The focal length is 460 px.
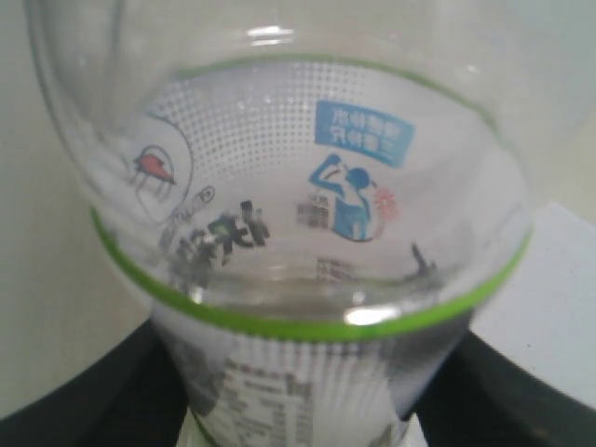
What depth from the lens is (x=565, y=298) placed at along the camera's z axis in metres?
0.236

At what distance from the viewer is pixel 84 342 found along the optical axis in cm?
19.1

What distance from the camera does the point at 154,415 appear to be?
3.55 inches

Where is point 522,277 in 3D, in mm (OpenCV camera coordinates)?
(119, 38, 244)

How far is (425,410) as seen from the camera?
105 mm

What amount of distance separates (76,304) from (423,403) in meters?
0.158

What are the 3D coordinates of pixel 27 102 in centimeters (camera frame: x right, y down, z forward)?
(-17.8, -6.7, 30.6)

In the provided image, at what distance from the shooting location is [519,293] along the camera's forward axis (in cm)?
23.5

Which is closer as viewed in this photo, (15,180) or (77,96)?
(15,180)

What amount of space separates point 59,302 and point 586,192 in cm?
31.7

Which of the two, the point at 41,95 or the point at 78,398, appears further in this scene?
the point at 41,95

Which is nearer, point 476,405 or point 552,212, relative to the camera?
point 476,405

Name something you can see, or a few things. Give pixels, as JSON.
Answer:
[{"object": "label", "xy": [307, 373]}]

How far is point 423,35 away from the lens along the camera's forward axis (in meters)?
0.383

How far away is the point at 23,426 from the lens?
0.214ft

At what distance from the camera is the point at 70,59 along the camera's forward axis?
339 millimetres

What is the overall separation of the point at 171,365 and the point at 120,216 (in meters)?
0.163

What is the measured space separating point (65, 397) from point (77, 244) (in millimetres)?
168
